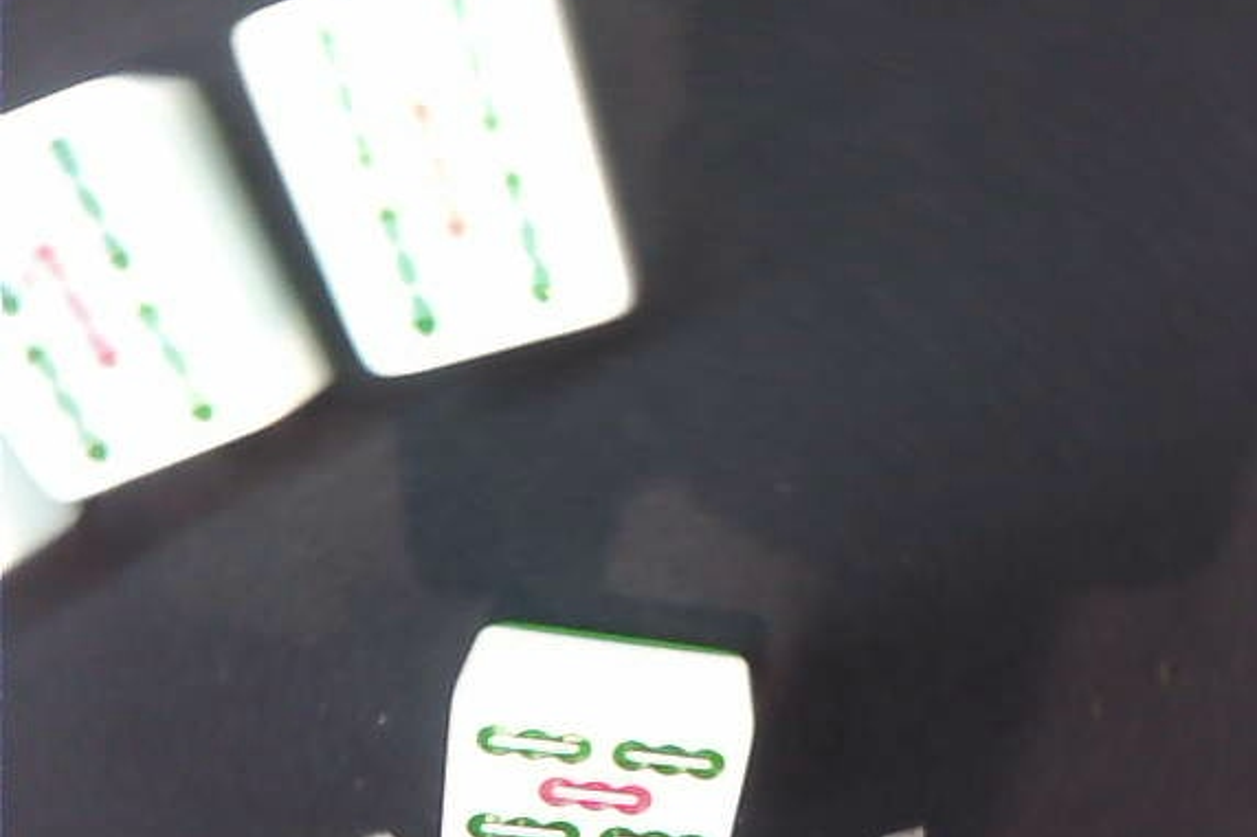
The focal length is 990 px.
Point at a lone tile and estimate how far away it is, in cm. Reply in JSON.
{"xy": [601, 756], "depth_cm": 14.8}
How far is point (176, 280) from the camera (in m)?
0.12
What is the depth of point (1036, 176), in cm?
14.2
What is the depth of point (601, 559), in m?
0.16
